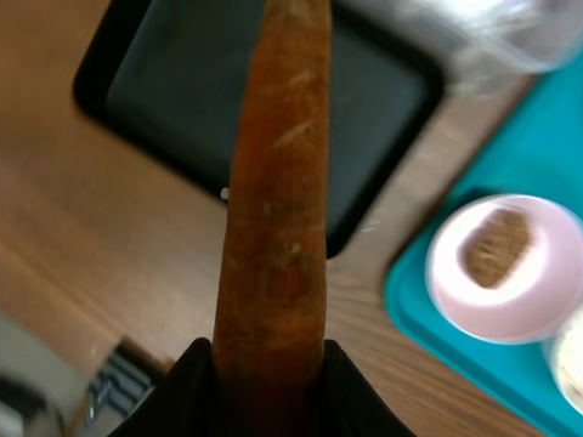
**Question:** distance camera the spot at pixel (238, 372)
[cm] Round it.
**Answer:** 8 cm

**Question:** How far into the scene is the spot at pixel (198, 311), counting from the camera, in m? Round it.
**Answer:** 0.39 m

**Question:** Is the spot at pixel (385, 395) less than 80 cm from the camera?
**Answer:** yep

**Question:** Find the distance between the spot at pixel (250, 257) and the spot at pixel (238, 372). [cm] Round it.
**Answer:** 2 cm

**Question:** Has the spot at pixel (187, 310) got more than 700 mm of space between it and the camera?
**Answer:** nope

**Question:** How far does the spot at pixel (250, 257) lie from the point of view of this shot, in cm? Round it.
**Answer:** 8 cm

